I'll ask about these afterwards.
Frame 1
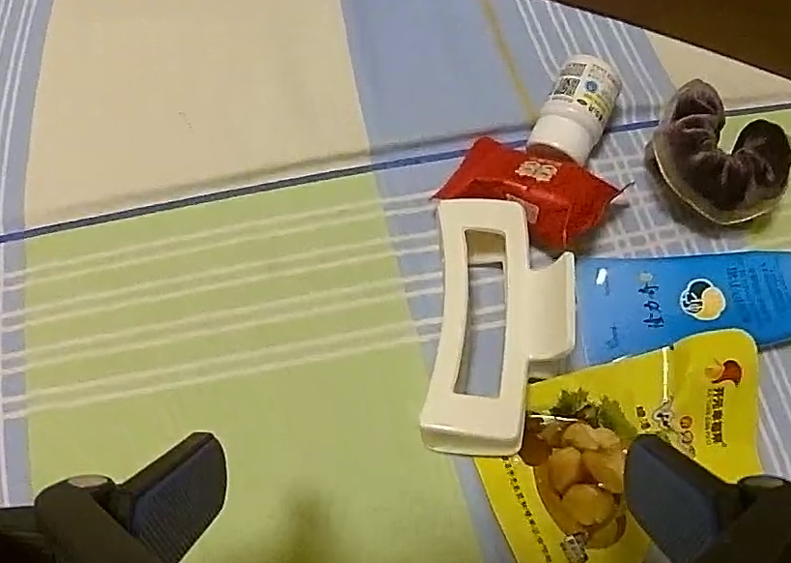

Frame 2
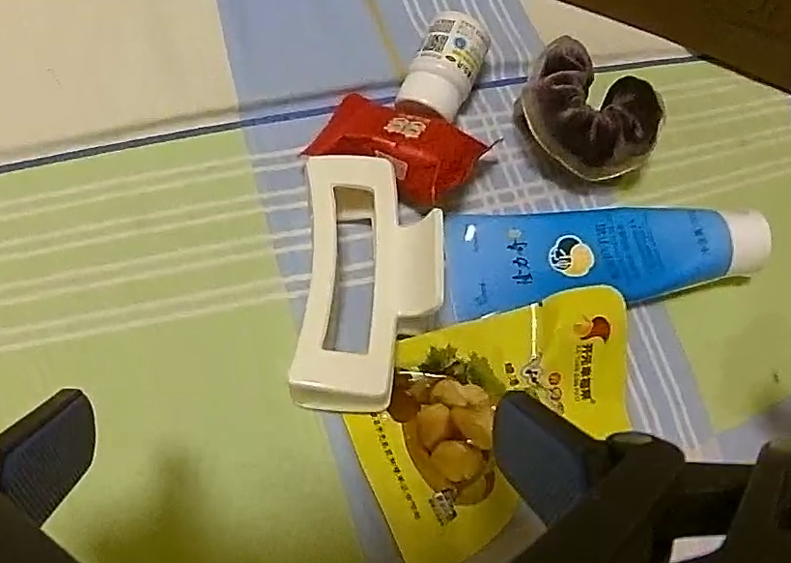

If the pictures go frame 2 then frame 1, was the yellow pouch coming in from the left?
yes
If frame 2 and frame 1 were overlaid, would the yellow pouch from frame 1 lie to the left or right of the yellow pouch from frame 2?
right
